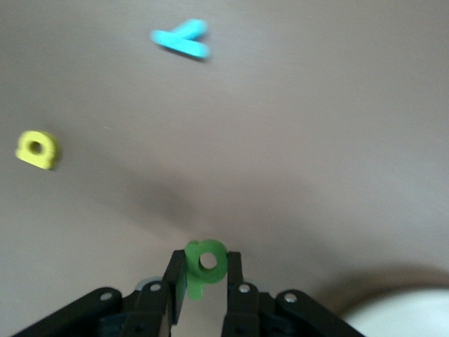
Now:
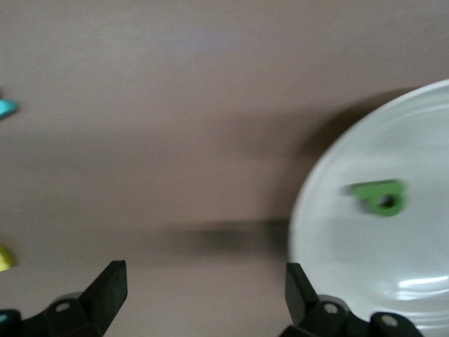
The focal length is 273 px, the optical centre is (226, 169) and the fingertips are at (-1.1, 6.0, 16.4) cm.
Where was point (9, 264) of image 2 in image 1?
[50, 165]
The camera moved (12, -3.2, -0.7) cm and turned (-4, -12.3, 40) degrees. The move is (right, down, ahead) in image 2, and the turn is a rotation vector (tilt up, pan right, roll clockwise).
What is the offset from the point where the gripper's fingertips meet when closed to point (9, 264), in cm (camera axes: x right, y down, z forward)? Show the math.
Match in image 1: (50, 165)
Lens distortion: small
With the camera's turn undone = (50, 165) rotated by (4, 12.3, -40) degrees = (149, 232)
Parallax in x = 149 - 9 = 140 px
Pixels from centre = 149 - 226 = -77 px
Depth = (focal length × move right - pixels from centre × move ahead) / parallax = (273 × 12 - (-77) × (-0.7)) / 140 = (3276 - 53.9) / 140 = 3222.1 / 140 = 23.0 cm
Right of the camera ≈ -18.5 cm
Down from the camera ≈ 8.1 cm
Offset = (right, down, depth) - fingertips = (-18.5, 8.1, 23.0) - (-1.1, 6.0, 16.4) = (-17.4, 2.1, 6.6) cm
Would closing now pinch that exact spot? no
